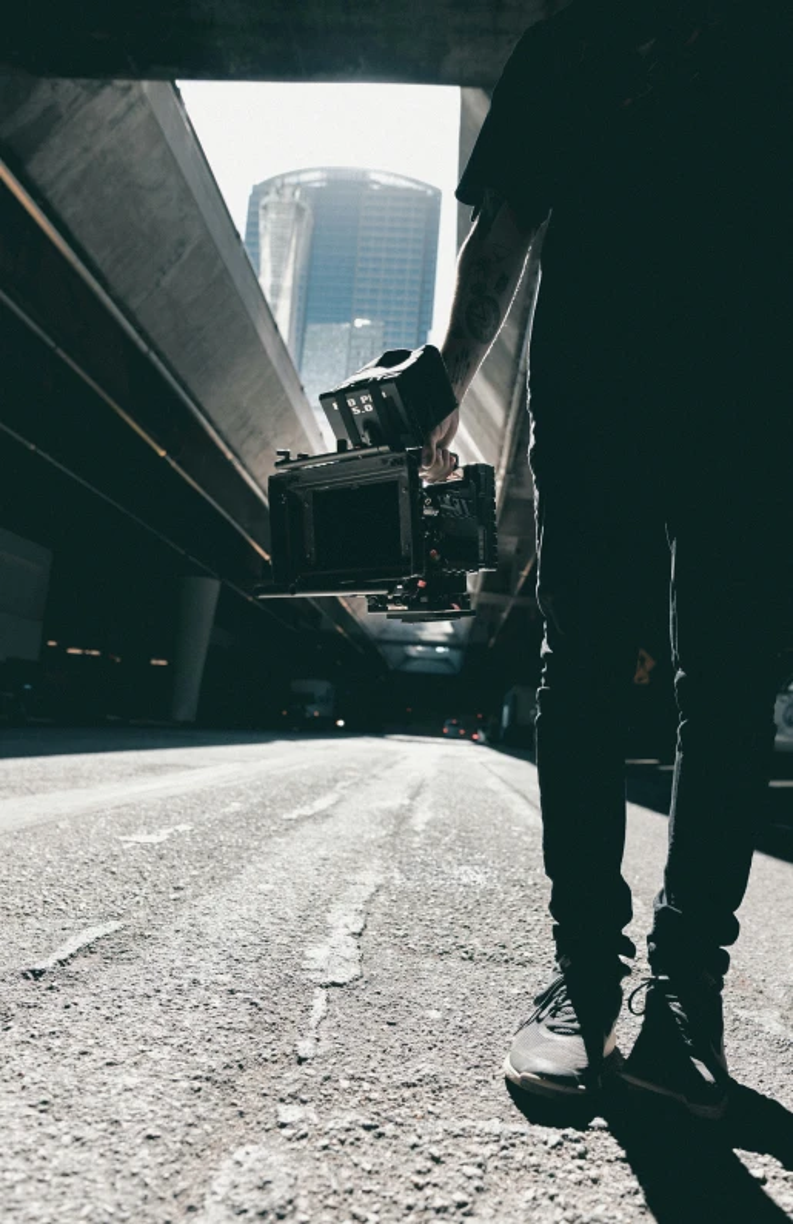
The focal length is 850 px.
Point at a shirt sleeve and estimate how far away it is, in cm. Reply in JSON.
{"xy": [522, 130], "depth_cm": 125.5}
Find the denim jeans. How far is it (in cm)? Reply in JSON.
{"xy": [715, 648], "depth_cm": 104.0}
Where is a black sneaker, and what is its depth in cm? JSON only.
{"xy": [681, 1043], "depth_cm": 92.8}
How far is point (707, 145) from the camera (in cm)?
110.8
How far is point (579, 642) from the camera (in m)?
1.100
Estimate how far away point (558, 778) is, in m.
1.072
